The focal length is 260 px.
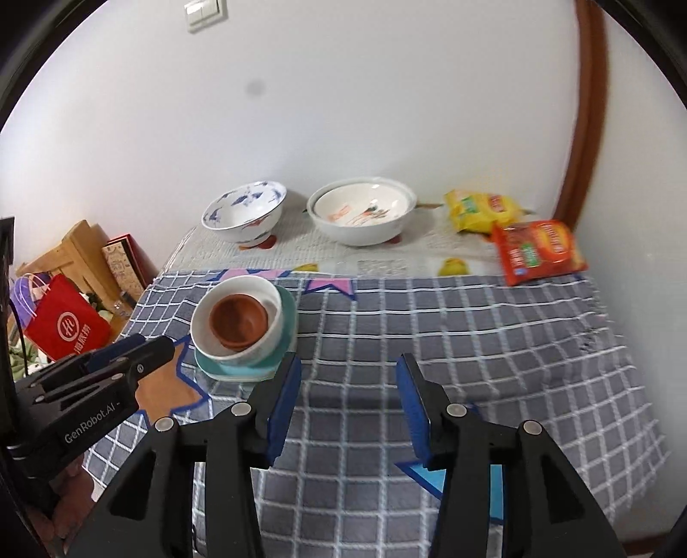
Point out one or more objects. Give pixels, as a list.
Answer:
- red bag (67,329)

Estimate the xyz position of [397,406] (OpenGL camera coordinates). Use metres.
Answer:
(0.054, -0.126, -0.270)

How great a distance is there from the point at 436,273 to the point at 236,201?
451 mm

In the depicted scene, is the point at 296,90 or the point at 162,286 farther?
the point at 162,286

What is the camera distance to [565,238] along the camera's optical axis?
1.163ft

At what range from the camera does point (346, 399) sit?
0.278 meters

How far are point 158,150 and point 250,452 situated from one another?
72.0 cm

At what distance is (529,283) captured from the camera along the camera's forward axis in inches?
14.94

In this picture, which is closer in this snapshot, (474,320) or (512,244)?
(474,320)

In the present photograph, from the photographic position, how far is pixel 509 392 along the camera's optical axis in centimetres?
25.9

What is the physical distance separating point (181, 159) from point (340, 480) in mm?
703

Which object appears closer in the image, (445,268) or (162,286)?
(445,268)

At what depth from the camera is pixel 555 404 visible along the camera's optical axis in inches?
9.35

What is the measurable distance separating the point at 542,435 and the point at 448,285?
1.155ft

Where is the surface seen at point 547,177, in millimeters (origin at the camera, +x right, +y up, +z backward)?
(499, 289, -477)

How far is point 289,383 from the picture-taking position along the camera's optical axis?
0.090m

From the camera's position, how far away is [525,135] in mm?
416

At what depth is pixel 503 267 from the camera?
37.8 cm
